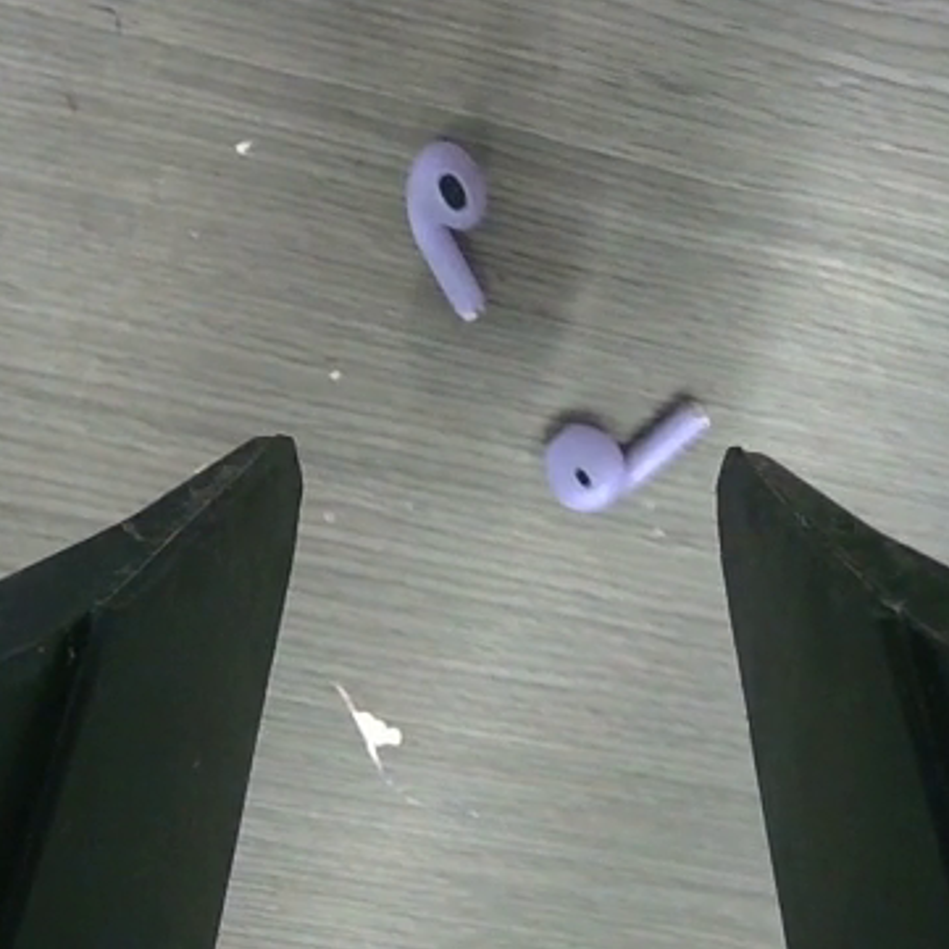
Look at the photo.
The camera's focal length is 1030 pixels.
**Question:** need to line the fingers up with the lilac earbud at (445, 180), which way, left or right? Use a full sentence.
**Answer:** To line up with the lilac earbud at (445, 180), the gripper must shift left.

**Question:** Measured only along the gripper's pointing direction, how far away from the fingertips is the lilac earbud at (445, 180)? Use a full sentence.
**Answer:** The forward offset of the lilac earbud at (445, 180) from the gripper's fingertips along the gripper's axis is 5.1 cm.

